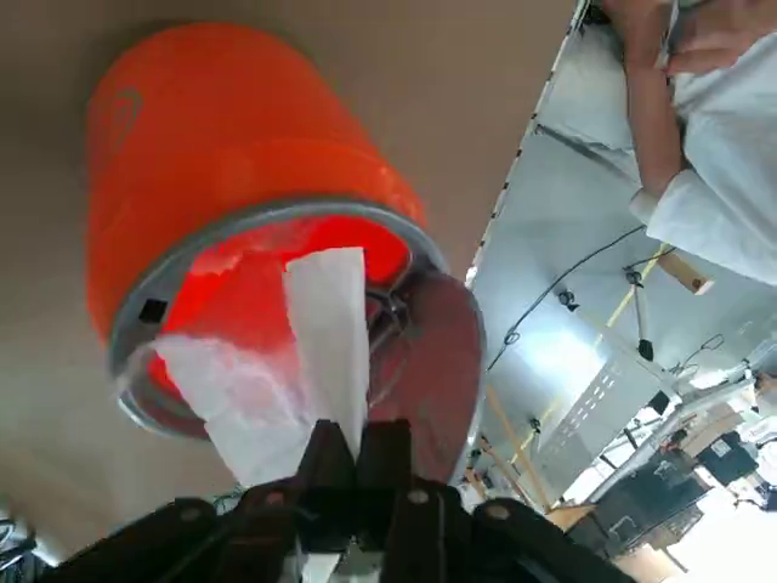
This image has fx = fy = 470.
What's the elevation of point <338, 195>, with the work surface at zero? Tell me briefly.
Point <338, 195> is 0.197 metres above the work surface.

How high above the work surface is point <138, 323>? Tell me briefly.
Point <138, 323> is 0.199 metres above the work surface.

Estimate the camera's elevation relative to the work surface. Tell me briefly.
The lens's height over the work surface is 0.351 metres.

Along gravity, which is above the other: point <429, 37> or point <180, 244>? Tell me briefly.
The one that's higher is point <180, 244>.

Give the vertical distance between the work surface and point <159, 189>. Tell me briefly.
Relative to the work surface, the height of point <159, 189> is 0.168 metres.

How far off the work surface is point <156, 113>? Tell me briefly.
Relative to the work surface, the height of point <156, 113> is 0.114 metres.

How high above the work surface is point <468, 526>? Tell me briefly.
Point <468, 526> is 0.328 metres above the work surface.

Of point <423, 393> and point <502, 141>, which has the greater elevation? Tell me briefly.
Of point <423, 393> and point <502, 141>, point <423, 393> is higher.

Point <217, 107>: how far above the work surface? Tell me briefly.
Measured up from the work surface, point <217, 107> is at 0.132 metres.

